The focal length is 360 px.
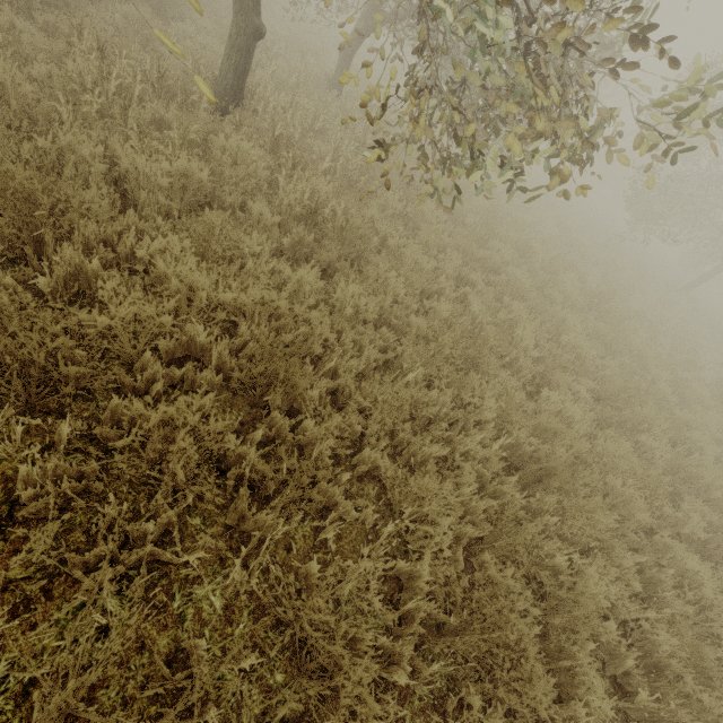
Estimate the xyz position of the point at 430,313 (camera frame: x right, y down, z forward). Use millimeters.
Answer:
(1030, -712, 5359)

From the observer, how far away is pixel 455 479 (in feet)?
11.4

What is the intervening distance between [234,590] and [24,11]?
28.4ft

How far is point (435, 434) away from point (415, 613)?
178 centimetres

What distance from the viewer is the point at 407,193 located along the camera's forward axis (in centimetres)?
684

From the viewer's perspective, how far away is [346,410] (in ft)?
11.6

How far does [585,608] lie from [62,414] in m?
4.25

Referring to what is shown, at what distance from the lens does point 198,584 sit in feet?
7.50

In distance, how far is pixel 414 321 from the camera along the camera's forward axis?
15.9 ft

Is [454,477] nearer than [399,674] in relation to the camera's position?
No

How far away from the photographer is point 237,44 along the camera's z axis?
18.4 feet

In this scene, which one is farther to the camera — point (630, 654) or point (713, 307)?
point (713, 307)

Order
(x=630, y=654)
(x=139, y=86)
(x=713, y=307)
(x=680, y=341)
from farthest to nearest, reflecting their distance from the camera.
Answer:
(x=713, y=307) > (x=680, y=341) > (x=139, y=86) > (x=630, y=654)

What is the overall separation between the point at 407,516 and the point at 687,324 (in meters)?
16.0

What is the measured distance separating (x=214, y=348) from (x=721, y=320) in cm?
2267

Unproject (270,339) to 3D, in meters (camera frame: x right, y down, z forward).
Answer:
(-0.75, -0.18, 2.99)

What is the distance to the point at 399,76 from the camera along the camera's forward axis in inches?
759

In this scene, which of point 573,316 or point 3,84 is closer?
point 3,84

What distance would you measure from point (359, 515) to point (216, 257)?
288 centimetres

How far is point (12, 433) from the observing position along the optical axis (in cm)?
233

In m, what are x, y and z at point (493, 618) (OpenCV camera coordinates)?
(0.90, 1.76, 2.47)

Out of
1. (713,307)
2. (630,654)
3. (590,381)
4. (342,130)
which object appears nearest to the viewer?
(630,654)

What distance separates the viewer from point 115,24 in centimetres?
638
